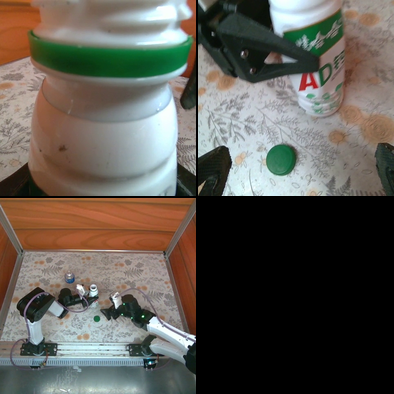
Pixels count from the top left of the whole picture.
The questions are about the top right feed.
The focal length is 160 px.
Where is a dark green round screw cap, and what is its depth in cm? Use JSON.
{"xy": [281, 159], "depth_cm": 21.1}
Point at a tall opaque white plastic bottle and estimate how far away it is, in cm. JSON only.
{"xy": [322, 61], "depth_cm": 13.6}
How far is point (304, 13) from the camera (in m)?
0.103
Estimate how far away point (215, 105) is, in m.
0.291
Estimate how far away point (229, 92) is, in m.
0.297
